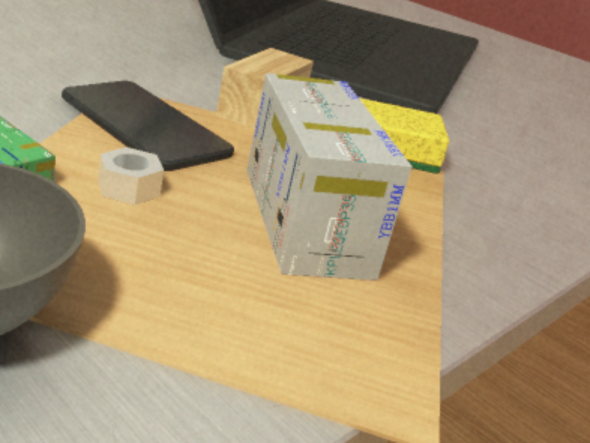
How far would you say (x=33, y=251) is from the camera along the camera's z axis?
0.37 meters

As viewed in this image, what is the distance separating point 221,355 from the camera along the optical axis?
364mm

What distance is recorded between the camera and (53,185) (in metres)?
0.37

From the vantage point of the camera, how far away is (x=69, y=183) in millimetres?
475

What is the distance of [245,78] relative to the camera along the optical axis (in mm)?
605

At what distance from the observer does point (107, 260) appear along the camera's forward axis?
0.41 meters

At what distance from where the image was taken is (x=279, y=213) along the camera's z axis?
0.45 m

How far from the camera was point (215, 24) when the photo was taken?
776mm

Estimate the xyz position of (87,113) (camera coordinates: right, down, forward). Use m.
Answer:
(-0.165, -0.086, 0.567)
